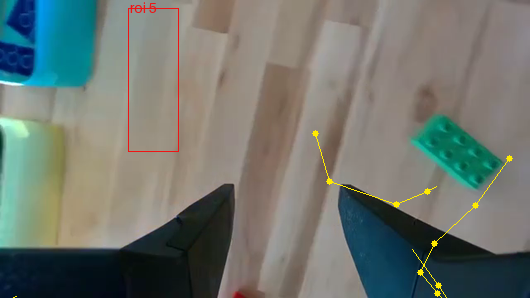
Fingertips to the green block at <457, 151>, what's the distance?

19.0 cm

